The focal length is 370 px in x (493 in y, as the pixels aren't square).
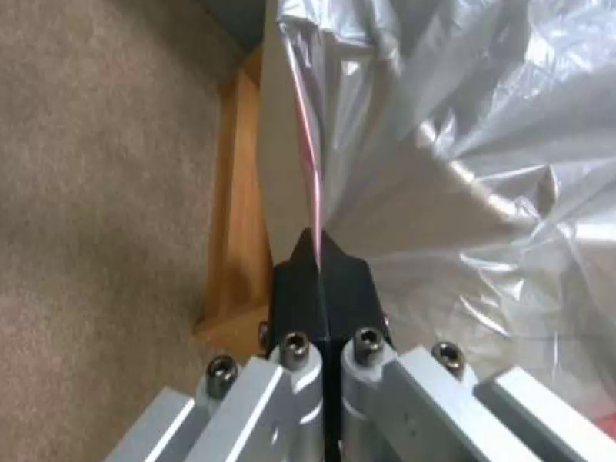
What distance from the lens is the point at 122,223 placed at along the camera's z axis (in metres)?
0.549

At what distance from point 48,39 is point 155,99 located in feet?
0.564

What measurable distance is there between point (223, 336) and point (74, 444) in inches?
8.80

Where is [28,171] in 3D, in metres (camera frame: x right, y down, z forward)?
(-0.371, -0.059, 0.466)

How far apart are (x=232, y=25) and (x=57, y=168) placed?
0.455 metres

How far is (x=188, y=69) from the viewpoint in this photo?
0.720 meters

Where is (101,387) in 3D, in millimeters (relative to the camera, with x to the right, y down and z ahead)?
(-269, 153, 473)

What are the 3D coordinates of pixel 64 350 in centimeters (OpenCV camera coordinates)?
(-30.6, 11.3, 45.0)

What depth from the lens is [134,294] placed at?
0.538 m

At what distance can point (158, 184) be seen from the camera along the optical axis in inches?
24.16

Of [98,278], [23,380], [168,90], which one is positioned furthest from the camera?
[168,90]

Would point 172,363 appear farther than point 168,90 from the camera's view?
No

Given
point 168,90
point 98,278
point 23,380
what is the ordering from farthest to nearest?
point 168,90 > point 98,278 > point 23,380

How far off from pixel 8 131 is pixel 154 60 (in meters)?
0.271

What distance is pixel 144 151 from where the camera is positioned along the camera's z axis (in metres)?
0.606

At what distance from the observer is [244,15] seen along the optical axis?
0.791 m

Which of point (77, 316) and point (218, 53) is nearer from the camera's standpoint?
point (77, 316)

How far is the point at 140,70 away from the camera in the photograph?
0.637 m

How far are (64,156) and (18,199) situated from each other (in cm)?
7.7

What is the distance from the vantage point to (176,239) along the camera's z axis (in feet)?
2.014

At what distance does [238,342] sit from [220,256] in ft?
0.387

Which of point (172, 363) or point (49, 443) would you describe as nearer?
point (49, 443)

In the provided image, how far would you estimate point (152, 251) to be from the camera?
576mm
